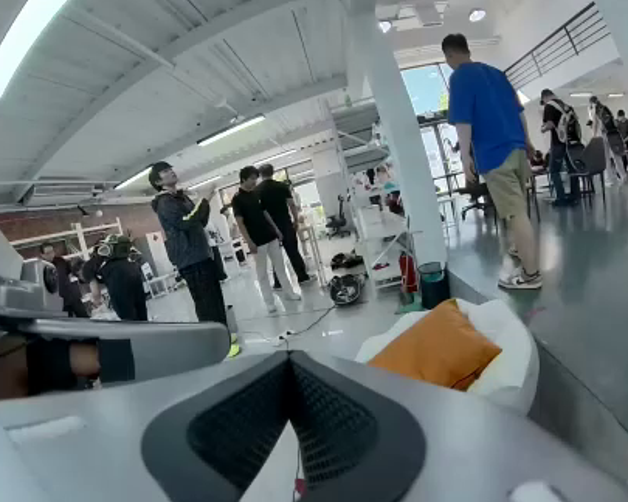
nearer item, pixel column 244, row 65 vs pixel column 411, row 225 - Pixel column 411, row 225.
pillow position in the image - column 433, row 346
